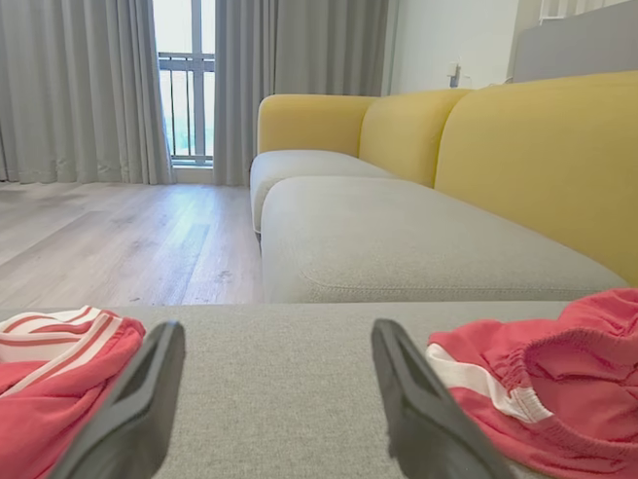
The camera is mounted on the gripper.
- Can the camera see the red garment right now? Answer yes or no.
- yes
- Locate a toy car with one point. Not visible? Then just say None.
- None
